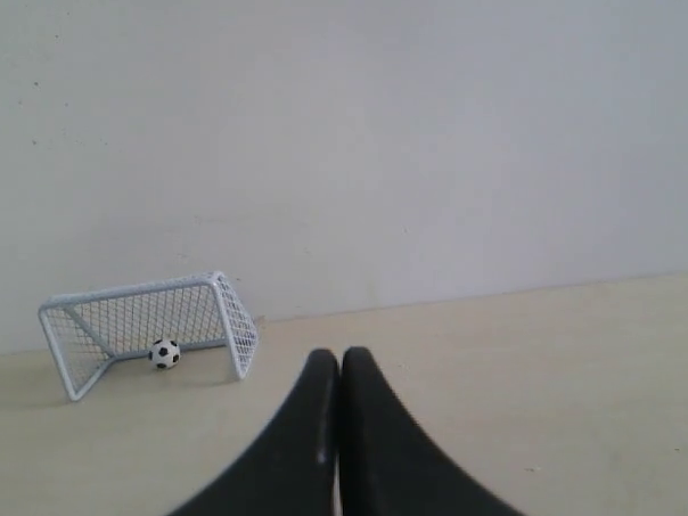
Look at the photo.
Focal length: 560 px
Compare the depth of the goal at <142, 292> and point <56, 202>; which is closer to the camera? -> The goal at <142, 292>.
